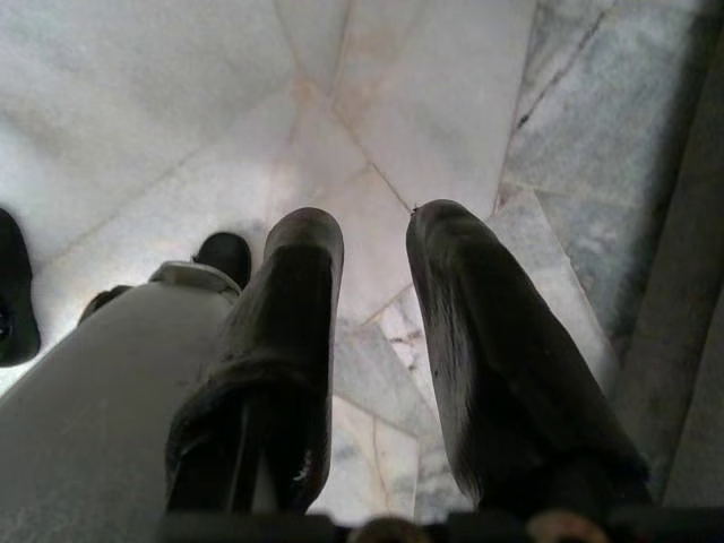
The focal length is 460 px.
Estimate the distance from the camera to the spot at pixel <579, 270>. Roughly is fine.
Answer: About 68 centimetres.
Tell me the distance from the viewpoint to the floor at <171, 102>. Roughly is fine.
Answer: About 56 centimetres.
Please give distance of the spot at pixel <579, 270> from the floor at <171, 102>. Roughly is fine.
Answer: About 61 centimetres.
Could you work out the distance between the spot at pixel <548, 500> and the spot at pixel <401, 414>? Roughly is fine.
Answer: About 65 centimetres.
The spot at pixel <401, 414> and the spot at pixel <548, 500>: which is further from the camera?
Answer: The spot at pixel <401, 414>.
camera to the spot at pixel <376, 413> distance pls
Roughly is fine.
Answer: About 68 centimetres.
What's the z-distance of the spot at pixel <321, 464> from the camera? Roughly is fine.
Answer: About 8 centimetres.
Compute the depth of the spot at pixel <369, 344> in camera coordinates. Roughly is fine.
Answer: About 66 centimetres.
